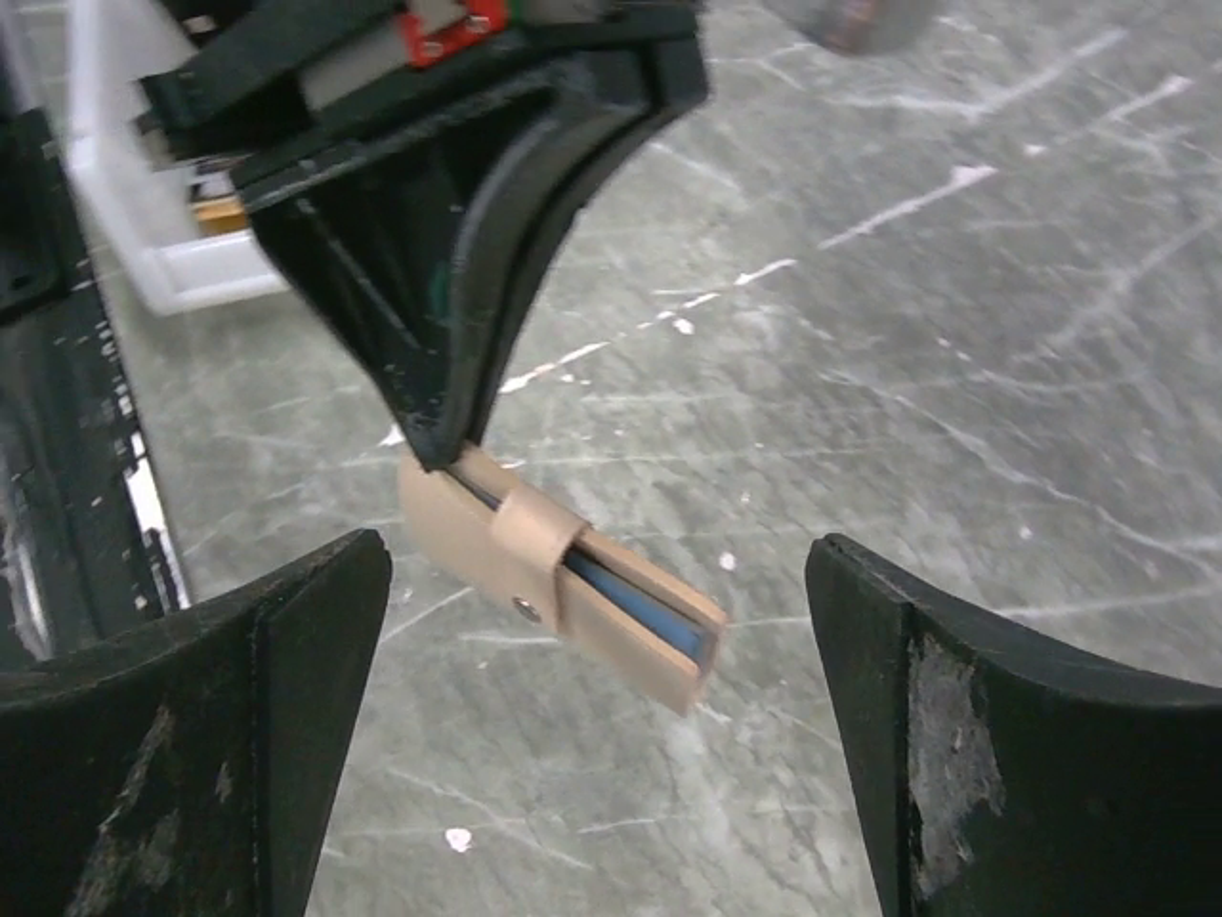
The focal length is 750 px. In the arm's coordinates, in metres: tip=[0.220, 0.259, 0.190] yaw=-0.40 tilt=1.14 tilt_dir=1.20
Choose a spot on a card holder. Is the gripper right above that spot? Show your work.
Card holder: at (482, 524)
Spot straight below the gripper: (622, 562)
Offset right in the image ≈ -0.038 m
Offset up in the image ≈ 0.011 m
Image right, in the arm's axes = (cos(yaw), sin(yaw)) = (cos(-0.40), sin(-0.40)) = (0.921, -0.389)
Image up, in the arm's axes = (-sin(yaw), cos(yaw)) = (0.389, 0.921)
Move = offset right × image right + offset up × image up = -0.038 × (0.921, -0.389) + 0.011 × (0.389, 0.921) = (-0.031, 0.025) m
Target = tip + move = (0.220, 0.259) + (-0.031, 0.025) = (0.189, 0.284) m
Length of the move = √((-0.031)² + 0.025²) = 0.040 m
Lined up (within 0.02 m)? 0.040 ≥ 0.02, so no
